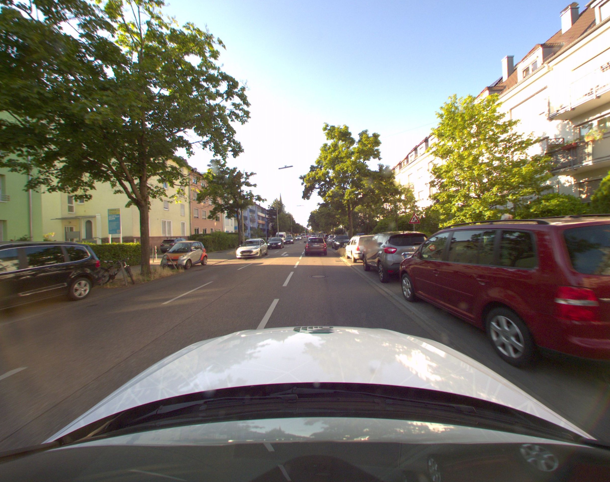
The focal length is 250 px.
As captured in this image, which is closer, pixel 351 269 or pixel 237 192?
pixel 351 269

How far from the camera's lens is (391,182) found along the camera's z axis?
18.4 m

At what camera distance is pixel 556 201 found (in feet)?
35.1

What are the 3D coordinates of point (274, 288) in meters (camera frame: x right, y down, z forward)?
(-0.89, 1.37, 7.25)

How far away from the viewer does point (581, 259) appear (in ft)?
7.26

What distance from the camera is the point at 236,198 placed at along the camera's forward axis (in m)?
27.9

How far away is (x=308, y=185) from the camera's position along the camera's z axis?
17659mm

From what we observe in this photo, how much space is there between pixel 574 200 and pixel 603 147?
247cm

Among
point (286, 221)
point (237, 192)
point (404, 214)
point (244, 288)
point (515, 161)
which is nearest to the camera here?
point (244, 288)

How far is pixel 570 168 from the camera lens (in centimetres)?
1192

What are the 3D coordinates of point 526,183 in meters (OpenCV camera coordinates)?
(10.63, -2.70, 11.53)

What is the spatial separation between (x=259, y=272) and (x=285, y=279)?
6.74 ft

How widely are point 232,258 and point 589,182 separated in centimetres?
2286

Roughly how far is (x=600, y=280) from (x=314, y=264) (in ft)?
36.4

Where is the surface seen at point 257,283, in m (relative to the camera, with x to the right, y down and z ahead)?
(-1.57, 1.37, 8.08)

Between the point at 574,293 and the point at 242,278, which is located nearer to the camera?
the point at 574,293

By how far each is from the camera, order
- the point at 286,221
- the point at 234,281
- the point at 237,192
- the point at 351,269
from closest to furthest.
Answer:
1. the point at 234,281
2. the point at 351,269
3. the point at 237,192
4. the point at 286,221

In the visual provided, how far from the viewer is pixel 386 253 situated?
7348 mm

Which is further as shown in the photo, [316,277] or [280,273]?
[280,273]

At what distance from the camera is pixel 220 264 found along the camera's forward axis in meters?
16.1

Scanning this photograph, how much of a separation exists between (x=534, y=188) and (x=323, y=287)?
523 inches

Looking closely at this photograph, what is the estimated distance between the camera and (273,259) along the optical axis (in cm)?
1714

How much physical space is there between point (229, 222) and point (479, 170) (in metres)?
50.8
